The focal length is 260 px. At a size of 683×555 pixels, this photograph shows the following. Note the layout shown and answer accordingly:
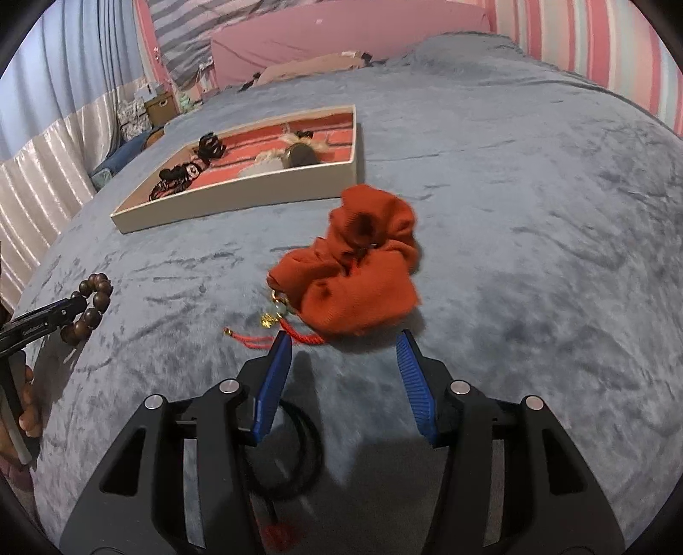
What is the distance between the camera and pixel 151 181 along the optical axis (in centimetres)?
32.9

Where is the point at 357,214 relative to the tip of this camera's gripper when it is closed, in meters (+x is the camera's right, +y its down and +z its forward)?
(0.007, -0.066, 0.007)

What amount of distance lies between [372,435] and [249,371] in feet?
0.212

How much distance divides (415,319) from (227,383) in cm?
10.3

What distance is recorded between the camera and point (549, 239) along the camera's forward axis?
15.9 cm

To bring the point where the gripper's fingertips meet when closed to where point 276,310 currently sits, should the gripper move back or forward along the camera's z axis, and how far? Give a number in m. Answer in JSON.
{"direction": "forward", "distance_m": 0.027}

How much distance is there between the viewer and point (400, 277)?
0.382 ft

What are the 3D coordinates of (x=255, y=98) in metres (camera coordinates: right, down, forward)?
(-0.321, -0.653, 0.805)

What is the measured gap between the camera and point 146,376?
12.9 centimetres

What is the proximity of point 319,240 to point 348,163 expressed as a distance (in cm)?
8.7

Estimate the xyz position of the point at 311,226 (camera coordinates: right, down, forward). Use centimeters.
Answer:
(-2.3, -3.6, 20.7)

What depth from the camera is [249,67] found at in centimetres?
135.2

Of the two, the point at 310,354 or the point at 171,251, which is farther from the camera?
the point at 171,251

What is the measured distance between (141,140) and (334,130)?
1901mm

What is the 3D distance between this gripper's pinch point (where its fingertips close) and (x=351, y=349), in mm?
9

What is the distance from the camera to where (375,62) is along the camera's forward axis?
125.9 cm

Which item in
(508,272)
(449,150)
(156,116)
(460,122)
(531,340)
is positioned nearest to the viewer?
(531,340)

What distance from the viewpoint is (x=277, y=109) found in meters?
0.570

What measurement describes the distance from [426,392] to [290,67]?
71.94 inches

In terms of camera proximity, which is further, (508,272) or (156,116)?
(156,116)

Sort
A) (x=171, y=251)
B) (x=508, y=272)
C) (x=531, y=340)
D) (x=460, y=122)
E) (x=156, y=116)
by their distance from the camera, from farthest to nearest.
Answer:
(x=156, y=116) > (x=460, y=122) > (x=171, y=251) > (x=508, y=272) > (x=531, y=340)

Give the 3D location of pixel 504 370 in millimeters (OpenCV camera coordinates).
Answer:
(86, 52, 112)

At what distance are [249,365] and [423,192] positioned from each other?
0.657 ft

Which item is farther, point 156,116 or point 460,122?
point 156,116

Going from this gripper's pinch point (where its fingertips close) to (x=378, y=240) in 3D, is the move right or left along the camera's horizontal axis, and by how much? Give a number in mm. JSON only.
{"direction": "right", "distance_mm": 19}

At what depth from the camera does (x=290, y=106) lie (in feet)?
1.864

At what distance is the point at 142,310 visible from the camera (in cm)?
16.8
